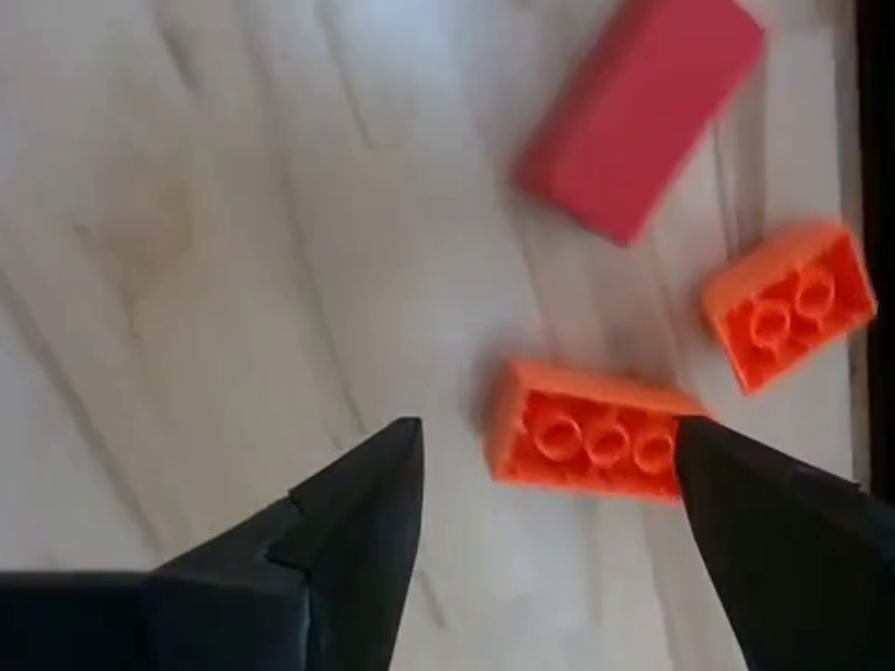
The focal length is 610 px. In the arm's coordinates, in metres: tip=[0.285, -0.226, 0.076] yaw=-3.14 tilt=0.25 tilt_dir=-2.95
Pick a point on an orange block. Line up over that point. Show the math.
Orange block: pixel (596, 430)
Where the gripper would land: (472, 322)
Error right in the picture ≈ 0.032 m
Error up in the picture ≈ -0.029 m
Picture right, in the arm's axes = (cos(yaw), sin(yaw)) = (cos(-3.14), sin(-3.14)) = (-1.000, -0.002)
Picture up, in the arm's axes = (-sin(yaw), cos(yaw)) = (0.002, -1.000)
Move = error right × picture right + error up × picture up = 0.032 × (-1.000, -0.002) + (-0.029) × (0.002, -1.000) = (-0.032, 0.029) m
New position = tip + move = (0.285, -0.226) + (-0.032, 0.029) = (0.253, -0.197) m
Distance to move = √((-0.032)² + 0.029²) = 0.043 m
Lined up already (within 0.02 m)? 0.043 ≥ 0.02, so no
